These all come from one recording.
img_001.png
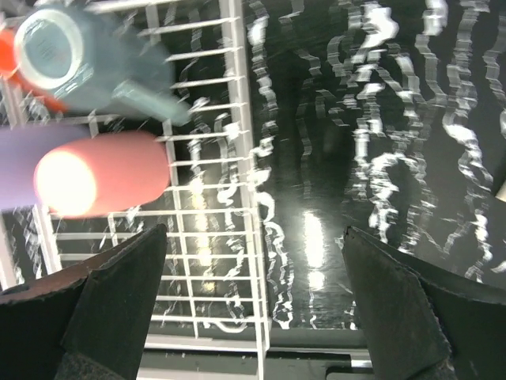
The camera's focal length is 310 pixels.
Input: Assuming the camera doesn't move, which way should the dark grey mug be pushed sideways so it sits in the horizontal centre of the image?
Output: right
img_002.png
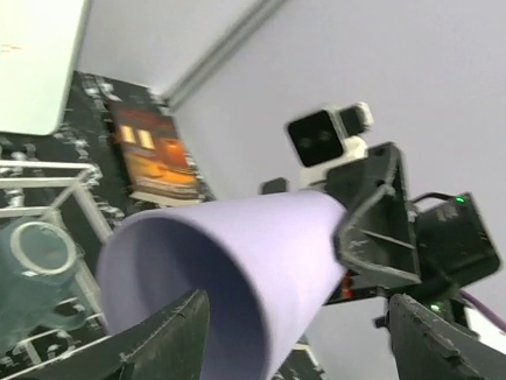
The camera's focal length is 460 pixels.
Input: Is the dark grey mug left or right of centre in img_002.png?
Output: left
